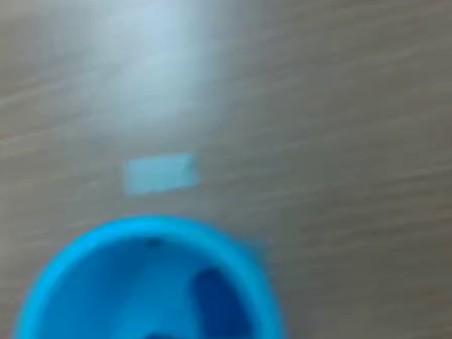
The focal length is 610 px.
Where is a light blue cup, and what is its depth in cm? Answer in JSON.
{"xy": [114, 290], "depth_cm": 29.1}
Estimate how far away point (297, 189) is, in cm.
28.8
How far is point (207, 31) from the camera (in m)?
0.292
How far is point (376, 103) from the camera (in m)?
0.281
